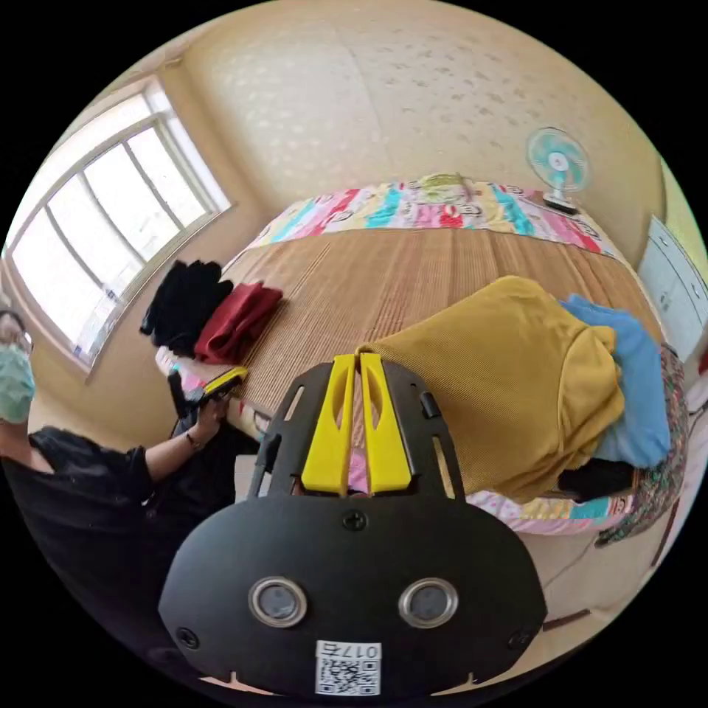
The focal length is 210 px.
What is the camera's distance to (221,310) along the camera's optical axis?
634 millimetres

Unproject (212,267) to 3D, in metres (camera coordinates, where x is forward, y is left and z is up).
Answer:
(0.663, 0.571, 0.377)

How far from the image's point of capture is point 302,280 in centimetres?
71.1

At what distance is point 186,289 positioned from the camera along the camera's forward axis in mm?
574

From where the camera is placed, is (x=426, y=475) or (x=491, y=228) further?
(x=491, y=228)

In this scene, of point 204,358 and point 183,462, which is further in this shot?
point 204,358

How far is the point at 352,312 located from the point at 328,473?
20.36 inches

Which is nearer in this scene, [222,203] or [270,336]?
[270,336]

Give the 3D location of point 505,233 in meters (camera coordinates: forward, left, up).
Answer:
(0.573, -0.573, 0.487)

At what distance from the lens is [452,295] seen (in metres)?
0.487

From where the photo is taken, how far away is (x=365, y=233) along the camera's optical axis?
790 millimetres

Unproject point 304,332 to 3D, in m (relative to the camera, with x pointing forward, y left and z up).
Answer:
(0.557, 0.140, 0.079)

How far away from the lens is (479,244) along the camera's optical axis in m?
0.568

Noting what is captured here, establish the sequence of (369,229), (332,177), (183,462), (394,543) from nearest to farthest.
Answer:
(394,543), (183,462), (369,229), (332,177)

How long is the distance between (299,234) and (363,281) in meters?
0.678

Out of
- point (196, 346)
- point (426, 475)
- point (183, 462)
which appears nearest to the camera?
point (426, 475)

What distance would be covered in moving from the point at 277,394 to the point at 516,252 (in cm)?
84.8

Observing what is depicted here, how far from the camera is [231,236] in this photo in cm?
138.3

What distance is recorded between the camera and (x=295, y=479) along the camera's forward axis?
2.39 inches

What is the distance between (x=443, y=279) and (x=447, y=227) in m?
0.360

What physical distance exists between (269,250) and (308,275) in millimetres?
513

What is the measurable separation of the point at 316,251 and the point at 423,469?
0.930 meters

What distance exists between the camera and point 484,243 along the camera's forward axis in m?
0.567
